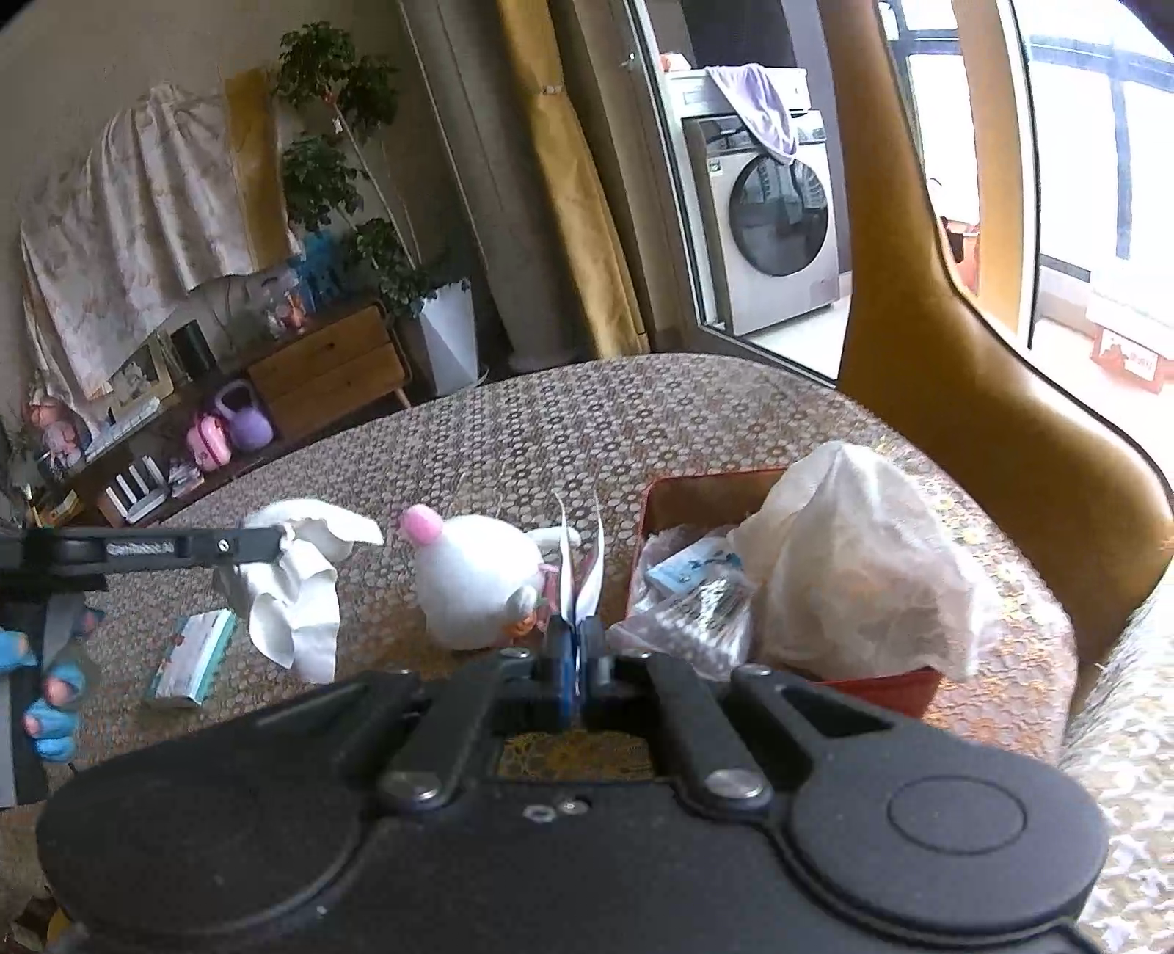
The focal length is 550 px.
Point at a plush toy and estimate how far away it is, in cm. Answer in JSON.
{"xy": [483, 574], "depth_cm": 33.9}
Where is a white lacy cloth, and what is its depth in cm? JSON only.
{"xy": [185, 220], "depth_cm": 130.9}
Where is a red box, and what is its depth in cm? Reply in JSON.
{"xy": [706, 498], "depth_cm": 38.1}
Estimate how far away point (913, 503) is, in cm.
23.9
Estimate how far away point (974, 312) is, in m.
0.557
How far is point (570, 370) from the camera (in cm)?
71.5
